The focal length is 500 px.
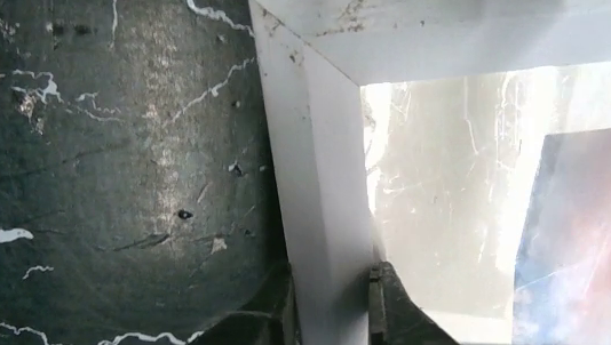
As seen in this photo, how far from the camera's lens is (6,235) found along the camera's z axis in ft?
0.493

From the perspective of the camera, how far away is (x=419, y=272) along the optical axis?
155 millimetres

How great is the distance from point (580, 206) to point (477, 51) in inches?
2.42

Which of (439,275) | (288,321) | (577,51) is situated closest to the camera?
(288,321)

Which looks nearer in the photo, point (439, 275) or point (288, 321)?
point (288, 321)

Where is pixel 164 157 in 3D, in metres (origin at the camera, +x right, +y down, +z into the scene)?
(-0.039, -0.004, 0.145)

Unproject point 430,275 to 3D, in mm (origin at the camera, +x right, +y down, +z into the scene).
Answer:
(41, 33, 155)

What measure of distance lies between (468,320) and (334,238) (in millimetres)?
58

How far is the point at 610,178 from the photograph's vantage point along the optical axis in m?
0.147

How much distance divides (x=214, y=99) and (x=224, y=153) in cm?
1.5

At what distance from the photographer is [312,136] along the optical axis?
5.40 inches

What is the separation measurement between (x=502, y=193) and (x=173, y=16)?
106 millimetres

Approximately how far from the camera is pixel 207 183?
0.147 meters

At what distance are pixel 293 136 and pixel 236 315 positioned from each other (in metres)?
0.055

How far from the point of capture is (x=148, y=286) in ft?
0.512

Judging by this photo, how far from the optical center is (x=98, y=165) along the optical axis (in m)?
0.145

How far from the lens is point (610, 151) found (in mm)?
144

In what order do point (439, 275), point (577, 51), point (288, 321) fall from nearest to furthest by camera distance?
point (288, 321), point (577, 51), point (439, 275)

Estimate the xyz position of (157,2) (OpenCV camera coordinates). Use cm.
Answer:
(-3.7, -4.2, 13.3)

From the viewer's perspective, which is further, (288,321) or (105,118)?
(105,118)

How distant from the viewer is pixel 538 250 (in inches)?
6.05

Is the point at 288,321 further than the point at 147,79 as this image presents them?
No

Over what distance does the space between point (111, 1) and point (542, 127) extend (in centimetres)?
12.2
